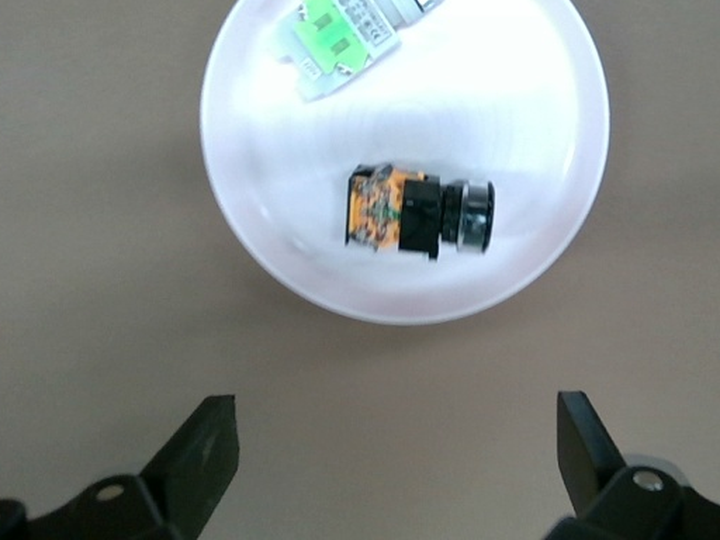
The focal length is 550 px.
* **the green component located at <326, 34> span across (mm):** 20
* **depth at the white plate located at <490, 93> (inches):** 10.2
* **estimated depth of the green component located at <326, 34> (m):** 0.224
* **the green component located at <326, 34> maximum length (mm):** 34
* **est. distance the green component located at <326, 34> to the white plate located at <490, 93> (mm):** 81
